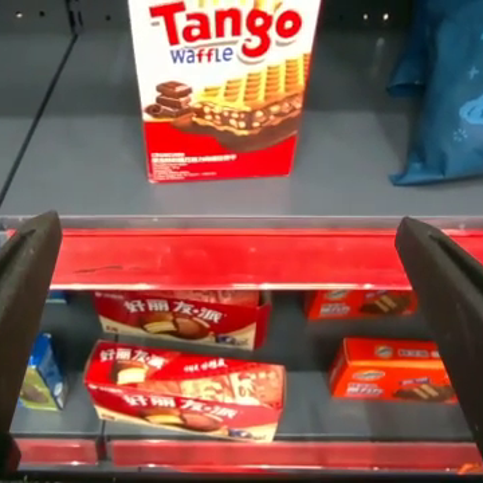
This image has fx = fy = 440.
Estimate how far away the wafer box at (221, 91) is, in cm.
26.9
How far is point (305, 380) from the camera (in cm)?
66.0
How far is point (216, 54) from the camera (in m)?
0.249
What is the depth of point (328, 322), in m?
0.713
